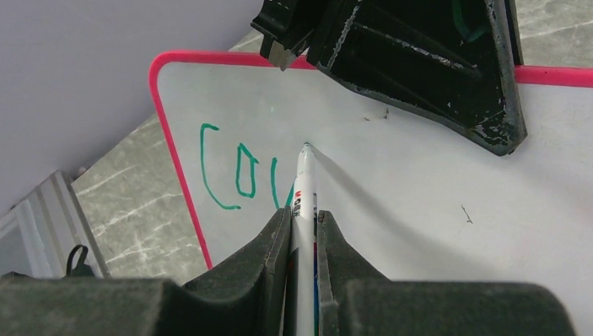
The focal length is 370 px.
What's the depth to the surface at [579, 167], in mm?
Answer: About 133 millimeters.
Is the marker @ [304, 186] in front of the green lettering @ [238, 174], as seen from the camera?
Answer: yes
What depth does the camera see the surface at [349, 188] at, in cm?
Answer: Close to 18.9 centimeters.
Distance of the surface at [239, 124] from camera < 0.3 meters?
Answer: yes
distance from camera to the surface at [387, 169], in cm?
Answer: Depth: 17.2 centimeters.
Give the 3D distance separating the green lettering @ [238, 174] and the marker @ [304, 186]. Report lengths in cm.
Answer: It comes to 8.2 centimeters.
